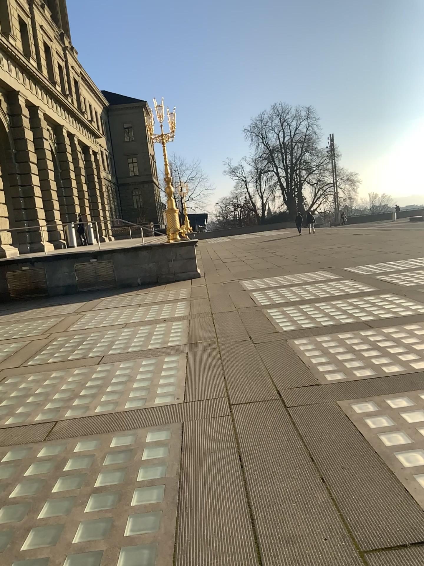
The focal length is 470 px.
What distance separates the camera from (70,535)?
2.47 meters

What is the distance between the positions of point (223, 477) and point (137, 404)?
155cm

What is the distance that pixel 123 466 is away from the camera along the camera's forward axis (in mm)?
3125

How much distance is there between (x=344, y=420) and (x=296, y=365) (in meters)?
1.33

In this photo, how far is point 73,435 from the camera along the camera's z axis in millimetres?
3621

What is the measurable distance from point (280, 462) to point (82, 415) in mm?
1882

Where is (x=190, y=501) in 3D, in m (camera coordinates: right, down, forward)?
(-0.12, 1.26, 2.63)

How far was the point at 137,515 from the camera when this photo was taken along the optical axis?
2584mm

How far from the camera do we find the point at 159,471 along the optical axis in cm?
303

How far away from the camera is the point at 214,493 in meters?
2.68

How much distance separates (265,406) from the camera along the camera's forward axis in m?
3.80

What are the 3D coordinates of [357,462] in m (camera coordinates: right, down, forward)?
(0.88, 1.11, 2.81)

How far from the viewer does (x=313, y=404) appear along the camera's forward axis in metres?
3.73

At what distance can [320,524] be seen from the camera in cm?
232

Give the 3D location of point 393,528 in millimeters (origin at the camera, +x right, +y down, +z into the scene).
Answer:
(855, 1181, 2205)
